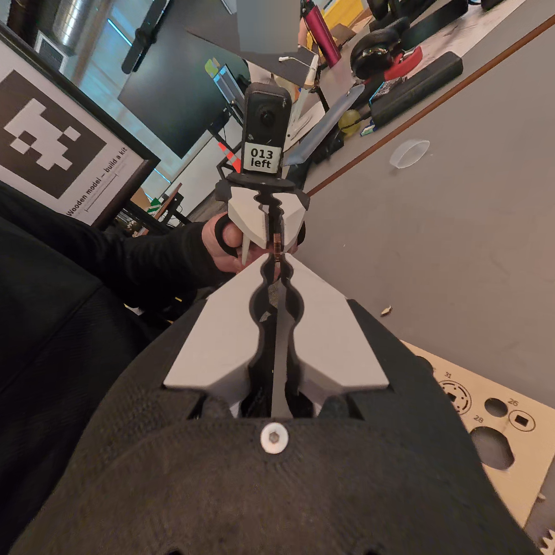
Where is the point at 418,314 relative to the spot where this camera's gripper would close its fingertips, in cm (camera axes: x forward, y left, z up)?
(4.6, -11.9, -4.7)

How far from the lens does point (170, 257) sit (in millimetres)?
379

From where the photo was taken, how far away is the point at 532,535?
10.8cm

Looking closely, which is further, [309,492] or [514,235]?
[514,235]

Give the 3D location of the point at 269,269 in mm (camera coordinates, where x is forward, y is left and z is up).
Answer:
(119, 4, 4)

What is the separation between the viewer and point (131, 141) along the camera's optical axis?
0.51 m

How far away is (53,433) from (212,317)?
0.682 ft

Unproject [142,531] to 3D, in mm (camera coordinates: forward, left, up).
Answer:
(38, 22, -41)

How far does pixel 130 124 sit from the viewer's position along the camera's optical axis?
13.543 feet

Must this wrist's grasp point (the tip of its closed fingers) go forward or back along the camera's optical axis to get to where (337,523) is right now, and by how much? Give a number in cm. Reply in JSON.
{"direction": "back", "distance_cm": 11.4}

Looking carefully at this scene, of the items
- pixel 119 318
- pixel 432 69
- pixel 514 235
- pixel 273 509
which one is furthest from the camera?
pixel 432 69

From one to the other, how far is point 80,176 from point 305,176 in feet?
1.54

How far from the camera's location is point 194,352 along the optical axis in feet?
0.24

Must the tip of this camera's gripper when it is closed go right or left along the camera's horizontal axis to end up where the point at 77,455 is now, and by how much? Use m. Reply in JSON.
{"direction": "left", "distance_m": 0.043}

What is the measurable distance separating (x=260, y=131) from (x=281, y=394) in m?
0.27

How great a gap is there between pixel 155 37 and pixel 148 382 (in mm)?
3916

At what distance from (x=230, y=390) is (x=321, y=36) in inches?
54.70

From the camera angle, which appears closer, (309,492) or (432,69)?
(309,492)

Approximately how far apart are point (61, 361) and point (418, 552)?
0.27 m

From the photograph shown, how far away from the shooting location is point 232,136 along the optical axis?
3.60 m

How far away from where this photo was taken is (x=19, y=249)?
24.3cm

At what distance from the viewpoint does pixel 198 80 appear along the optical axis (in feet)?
9.22

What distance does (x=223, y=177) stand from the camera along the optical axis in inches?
145.81

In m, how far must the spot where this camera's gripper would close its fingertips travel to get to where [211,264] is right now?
0.22

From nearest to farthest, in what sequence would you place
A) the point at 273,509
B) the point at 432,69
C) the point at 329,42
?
the point at 273,509, the point at 432,69, the point at 329,42

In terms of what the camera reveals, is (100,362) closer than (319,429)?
No

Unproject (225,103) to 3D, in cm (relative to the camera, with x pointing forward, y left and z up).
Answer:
(297.4, 66.3, 222.4)
